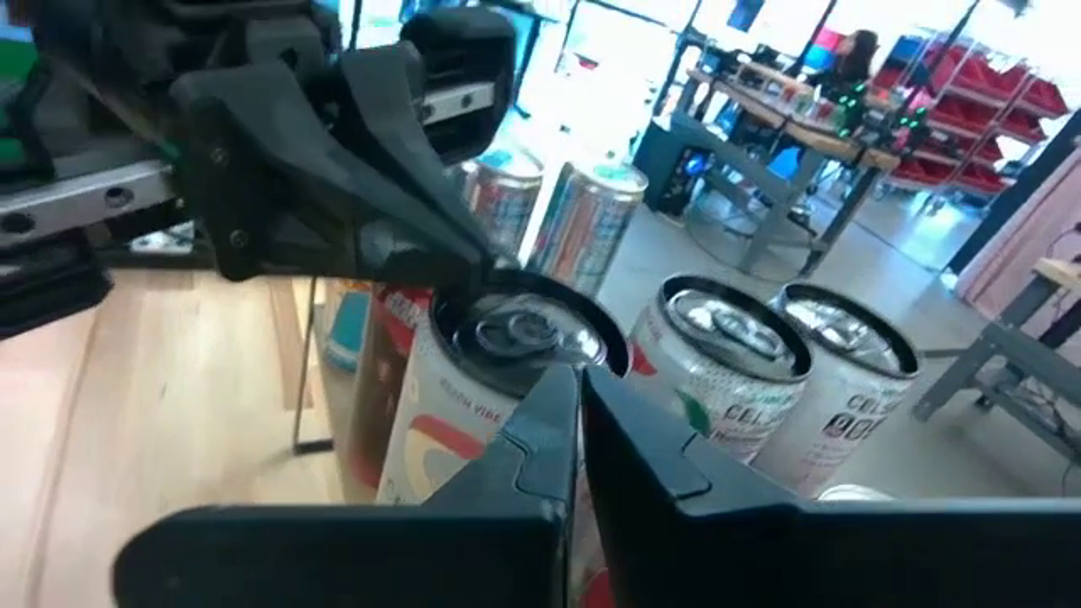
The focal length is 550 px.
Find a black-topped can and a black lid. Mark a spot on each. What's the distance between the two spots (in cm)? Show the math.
Black-topped can: at (722, 355), depth ≈ 16.2 cm
Black lid: at (835, 320), depth ≈ 20.7 cm
Difference across the image ≈ 5.9 cm
Depth difference = 20.7 - 16.2 = 4.5 cm
Total distance = √(difference across the image² + depth difference²) = √(5.9² + 4.5²) = 7.4 cm
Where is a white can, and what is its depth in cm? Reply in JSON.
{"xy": [862, 380], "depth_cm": 18.4}
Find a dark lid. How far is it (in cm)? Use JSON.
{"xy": [519, 326], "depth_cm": 14.4}
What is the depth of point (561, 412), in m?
0.082
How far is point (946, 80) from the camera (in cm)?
370.6
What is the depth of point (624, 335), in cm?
15.2
